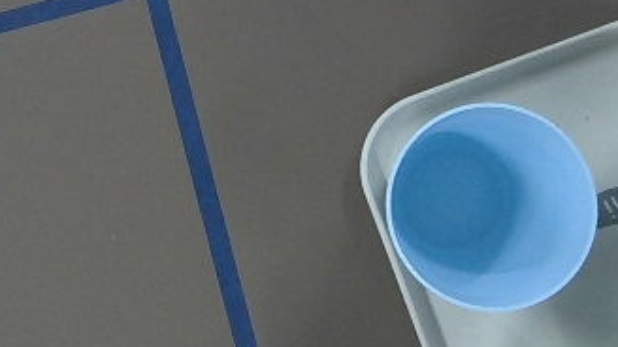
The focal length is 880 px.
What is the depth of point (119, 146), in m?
0.413
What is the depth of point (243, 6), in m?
0.417
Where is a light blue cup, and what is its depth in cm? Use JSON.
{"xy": [492, 189], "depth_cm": 40.2}
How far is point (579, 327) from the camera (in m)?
0.399
